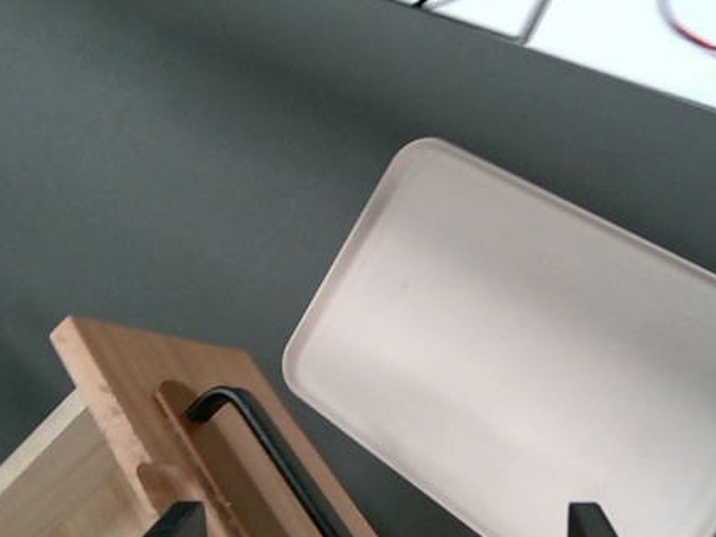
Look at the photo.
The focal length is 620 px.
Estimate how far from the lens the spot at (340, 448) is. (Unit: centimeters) 54.6 cm
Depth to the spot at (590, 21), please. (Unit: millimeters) 522 mm
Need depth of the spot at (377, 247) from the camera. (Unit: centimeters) 57.0 cm
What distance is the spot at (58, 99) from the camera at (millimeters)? 802 mm
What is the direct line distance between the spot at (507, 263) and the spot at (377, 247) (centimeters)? 12.4 cm
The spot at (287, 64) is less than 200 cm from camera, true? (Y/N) Y
